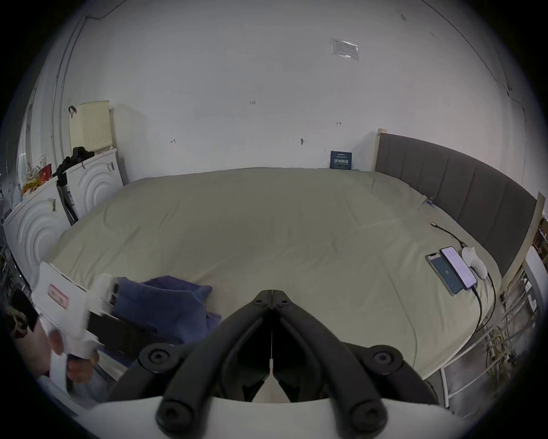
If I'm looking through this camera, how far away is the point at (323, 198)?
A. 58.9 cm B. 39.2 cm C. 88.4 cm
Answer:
A
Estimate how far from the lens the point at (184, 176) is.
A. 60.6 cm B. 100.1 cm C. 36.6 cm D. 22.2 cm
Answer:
B
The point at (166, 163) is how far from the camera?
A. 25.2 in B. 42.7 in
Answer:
B
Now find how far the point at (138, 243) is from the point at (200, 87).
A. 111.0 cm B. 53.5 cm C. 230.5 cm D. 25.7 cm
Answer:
A
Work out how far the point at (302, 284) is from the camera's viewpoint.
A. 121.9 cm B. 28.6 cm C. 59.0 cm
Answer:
B
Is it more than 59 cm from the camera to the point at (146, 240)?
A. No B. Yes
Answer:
A
